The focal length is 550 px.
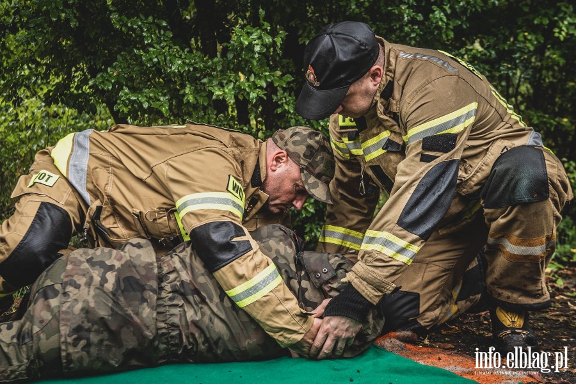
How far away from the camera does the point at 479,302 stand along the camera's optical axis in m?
4.27

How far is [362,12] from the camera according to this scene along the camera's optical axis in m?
4.87

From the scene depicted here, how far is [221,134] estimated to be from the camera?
3.62m

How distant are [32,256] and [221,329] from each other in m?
1.21

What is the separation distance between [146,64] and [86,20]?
2.27ft

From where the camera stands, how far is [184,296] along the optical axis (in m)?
2.98

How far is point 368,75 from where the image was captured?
3287 mm

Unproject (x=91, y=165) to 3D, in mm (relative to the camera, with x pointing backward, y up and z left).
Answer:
(-3549, 173, 1277)

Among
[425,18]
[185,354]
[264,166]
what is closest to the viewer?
[185,354]

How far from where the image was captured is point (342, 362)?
119 inches

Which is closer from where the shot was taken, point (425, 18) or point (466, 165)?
point (466, 165)

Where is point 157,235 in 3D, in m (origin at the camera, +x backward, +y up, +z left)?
(-3.51, -0.28, 0.84)

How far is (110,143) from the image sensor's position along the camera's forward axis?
363cm

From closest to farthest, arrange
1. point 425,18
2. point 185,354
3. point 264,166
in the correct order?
1. point 185,354
2. point 264,166
3. point 425,18

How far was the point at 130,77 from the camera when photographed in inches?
173

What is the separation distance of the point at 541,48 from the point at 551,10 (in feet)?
2.50

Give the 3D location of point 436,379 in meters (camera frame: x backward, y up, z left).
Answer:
(-2.79, -0.96, -0.76)

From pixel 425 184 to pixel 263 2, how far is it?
99.8 inches

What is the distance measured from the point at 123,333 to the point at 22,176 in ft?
4.75

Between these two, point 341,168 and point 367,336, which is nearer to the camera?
point 367,336

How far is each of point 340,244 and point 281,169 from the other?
2.51 ft

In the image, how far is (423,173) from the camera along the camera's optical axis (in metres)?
2.97

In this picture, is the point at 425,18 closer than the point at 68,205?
No
